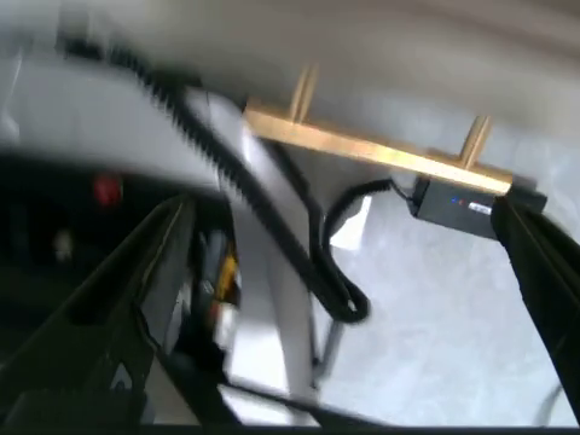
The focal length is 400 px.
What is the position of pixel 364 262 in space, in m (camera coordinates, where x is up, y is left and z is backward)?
(-0.083, -0.138, -0.717)

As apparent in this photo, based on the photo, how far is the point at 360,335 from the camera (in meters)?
0.809

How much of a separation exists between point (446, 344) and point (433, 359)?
5.2 centimetres

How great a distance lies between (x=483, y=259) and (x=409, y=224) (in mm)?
159

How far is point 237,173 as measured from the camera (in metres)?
0.390

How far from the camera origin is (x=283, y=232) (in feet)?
1.395

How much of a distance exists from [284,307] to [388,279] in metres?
0.309

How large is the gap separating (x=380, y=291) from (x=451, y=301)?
13.9 cm

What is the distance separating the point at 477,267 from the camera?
0.695 metres

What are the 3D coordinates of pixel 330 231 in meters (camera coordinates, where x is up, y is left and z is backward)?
(-0.024, -0.073, -0.697)

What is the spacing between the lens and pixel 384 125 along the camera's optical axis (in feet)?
2.059

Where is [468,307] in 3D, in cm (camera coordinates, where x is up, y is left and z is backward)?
(-17.5, -34.7, -74.2)

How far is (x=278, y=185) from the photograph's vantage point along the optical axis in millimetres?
410

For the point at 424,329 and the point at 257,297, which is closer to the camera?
the point at 257,297

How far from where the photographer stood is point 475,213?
25.27 inches

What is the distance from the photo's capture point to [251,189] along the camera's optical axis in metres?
0.397

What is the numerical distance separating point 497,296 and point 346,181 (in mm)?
376

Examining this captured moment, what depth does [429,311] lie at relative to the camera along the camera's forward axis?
75.5cm

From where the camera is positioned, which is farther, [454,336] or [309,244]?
[454,336]

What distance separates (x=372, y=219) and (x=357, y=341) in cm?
29.7

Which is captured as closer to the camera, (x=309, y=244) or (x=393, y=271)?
(x=309, y=244)
